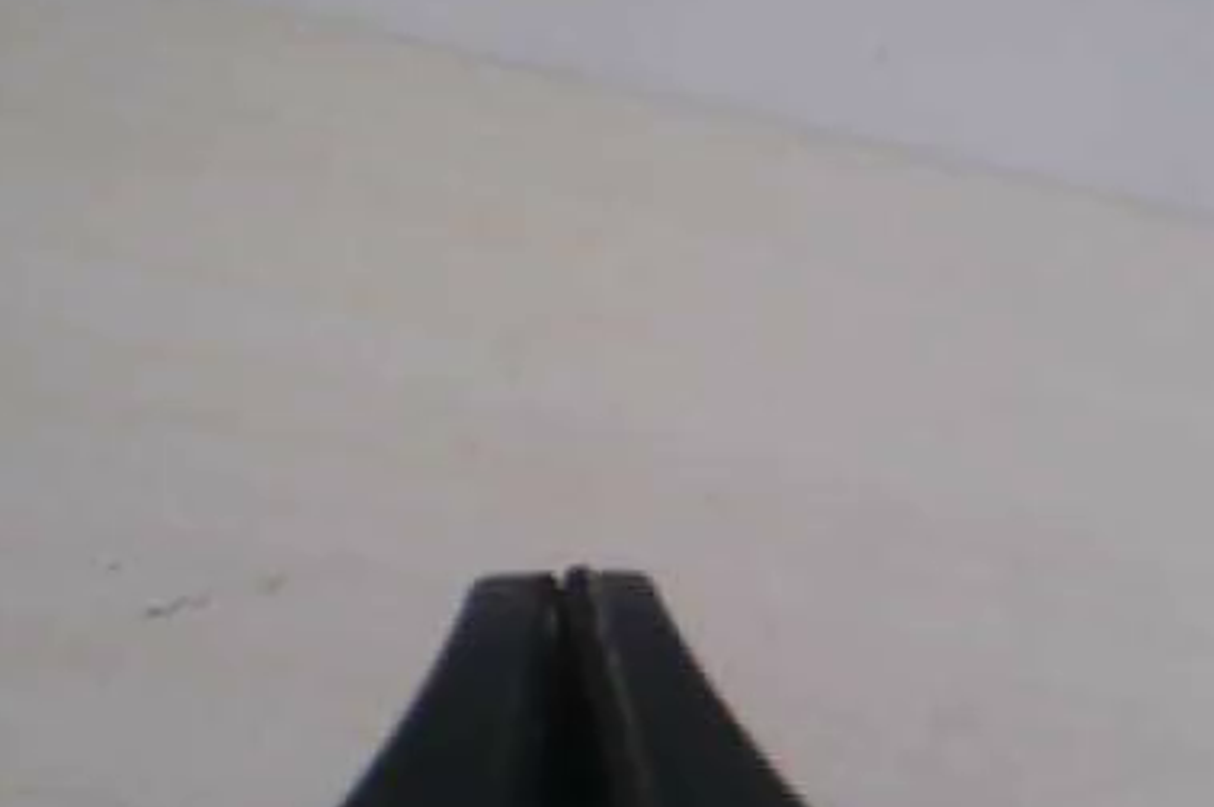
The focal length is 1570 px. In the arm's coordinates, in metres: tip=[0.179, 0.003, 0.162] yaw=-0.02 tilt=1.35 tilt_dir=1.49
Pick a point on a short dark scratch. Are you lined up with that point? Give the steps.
Short dark scratch: pixel (184, 603)
Spot straight below the gripper: below the picture
Gap right in the picture ≈ -0.032 m
Gap up in the picture ≈ 0.185 m
Picture right, in the arm's axes = (cos(yaw), sin(yaw)) = (cos(-0.02), sin(-0.02)) = (1.000, -0.020)
Picture up, in the arm's axes = (-sin(yaw), cos(yaw)) = (0.020, 1.000)
Move = gap right × picture right + gap up × picture up = -0.032 × (1.000, -0.020) + 0.185 × (0.020, 1.000) = (-0.028, 0.186) m
Goal = tip + move = (0.179, 0.003) + (-0.028, 0.186) = (0.151, 0.189) m
Distance to move = √((-0.028)² + 0.186²) = 0.188 m
Lined up (within 0.02 m)? 0.188 ≥ 0.02, so no
